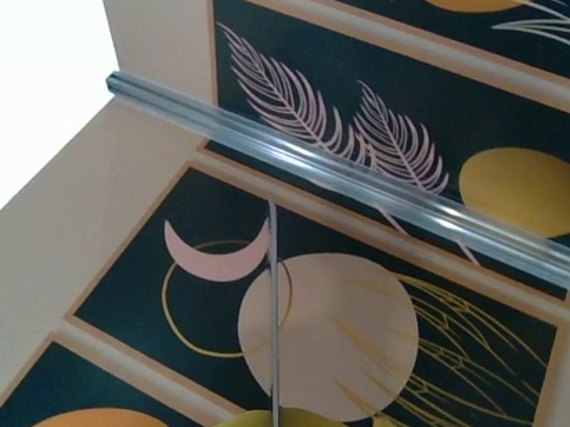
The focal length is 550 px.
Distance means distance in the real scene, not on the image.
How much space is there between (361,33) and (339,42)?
0.035m

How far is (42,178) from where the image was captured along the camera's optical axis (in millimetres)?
842

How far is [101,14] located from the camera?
91.0cm

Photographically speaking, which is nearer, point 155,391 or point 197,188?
point 155,391

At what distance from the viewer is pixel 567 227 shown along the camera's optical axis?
784 mm

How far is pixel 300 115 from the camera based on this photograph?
0.869 m

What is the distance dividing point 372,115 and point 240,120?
248 mm

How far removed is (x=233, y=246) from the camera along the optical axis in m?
0.792

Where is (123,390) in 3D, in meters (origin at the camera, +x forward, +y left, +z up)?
(0.638, 0.194, -0.213)

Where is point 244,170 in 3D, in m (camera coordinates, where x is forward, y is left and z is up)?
(0.889, 0.067, 0.069)

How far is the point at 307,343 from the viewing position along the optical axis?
2.451 feet

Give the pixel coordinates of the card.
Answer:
(273, 306)

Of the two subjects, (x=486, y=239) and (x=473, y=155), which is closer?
(x=473, y=155)

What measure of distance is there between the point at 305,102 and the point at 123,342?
0.439 metres

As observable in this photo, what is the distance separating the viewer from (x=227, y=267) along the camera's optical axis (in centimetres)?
76.8

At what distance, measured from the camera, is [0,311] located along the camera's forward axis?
69.2cm

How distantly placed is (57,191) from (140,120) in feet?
0.639

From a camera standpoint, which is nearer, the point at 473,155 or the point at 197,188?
the point at 473,155
